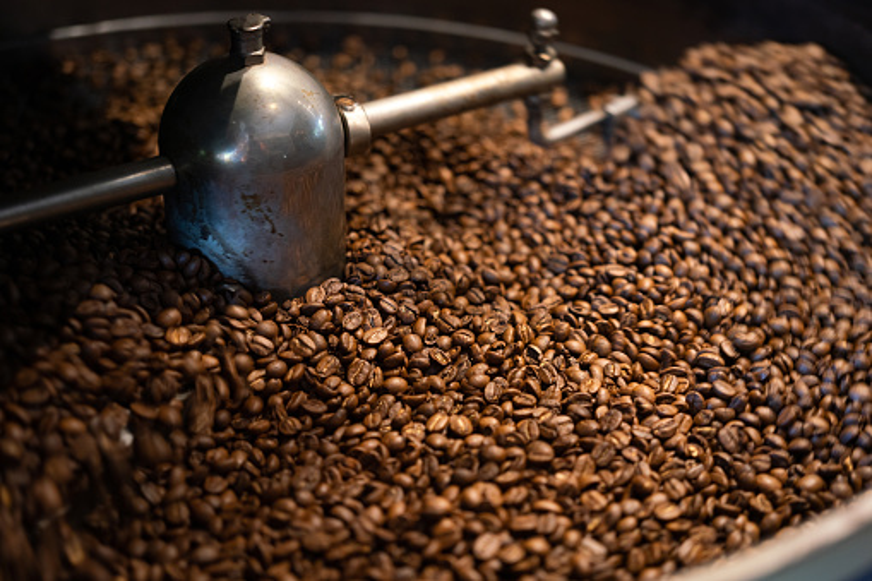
Can you tell how far pixel column 345, row 379 is from the camera?
It's 20.2 in away.
How far is the metal rod at column 459, row 96 from where the picture was taken?
Its depth is about 23.5 in.
Quick one: the silver metal cap at column 256, row 167 nearer the lens than pixel column 280, row 26?
Yep.
please estimate depth for pixel column 425, row 53
Its depth is about 30.2 in.
What distance separates pixel column 226, row 415 from the camera?
I'd estimate 19.3 in.
Let me check the distance from the metal rod at column 459, row 96 to the silver metal cap at column 256, row 167.
5.5 in
